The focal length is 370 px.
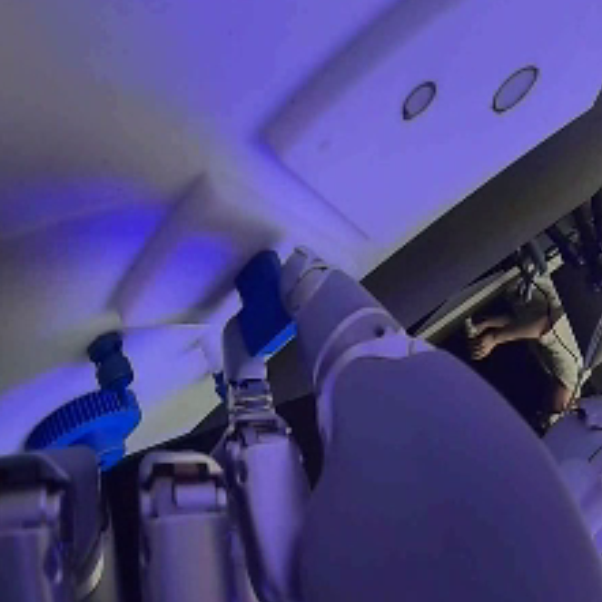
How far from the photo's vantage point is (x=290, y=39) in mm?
80

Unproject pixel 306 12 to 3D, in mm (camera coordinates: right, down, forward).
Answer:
(0, -52, 76)

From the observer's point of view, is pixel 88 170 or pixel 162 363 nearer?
pixel 88 170

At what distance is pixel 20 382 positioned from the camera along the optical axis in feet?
0.367

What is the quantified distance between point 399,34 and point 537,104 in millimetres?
105

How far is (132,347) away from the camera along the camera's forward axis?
0.149 metres

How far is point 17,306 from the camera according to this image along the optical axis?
0.287 ft

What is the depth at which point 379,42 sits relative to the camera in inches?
3.45

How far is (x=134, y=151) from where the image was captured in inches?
3.16

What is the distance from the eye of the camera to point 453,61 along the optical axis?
9.8 centimetres

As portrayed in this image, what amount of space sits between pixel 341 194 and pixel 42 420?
0.488 feet

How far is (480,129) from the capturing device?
0.141 metres

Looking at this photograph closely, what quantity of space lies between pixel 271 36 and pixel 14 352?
10.4 centimetres

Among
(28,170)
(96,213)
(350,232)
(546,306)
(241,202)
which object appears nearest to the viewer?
(28,170)

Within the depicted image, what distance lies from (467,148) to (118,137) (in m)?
0.137

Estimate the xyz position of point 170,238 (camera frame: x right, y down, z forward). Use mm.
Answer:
(-38, -16, 105)

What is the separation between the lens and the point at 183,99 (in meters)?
0.078

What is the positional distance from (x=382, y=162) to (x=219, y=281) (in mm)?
68

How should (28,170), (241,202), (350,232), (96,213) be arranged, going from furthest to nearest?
(350,232) > (241,202) > (96,213) > (28,170)

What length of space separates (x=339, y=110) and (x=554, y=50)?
0.093 meters

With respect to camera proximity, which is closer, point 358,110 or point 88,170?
point 88,170

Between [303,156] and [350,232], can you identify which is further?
[350,232]

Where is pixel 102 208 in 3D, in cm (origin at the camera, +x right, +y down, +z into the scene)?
(-4.9, -2.0, 8.6)
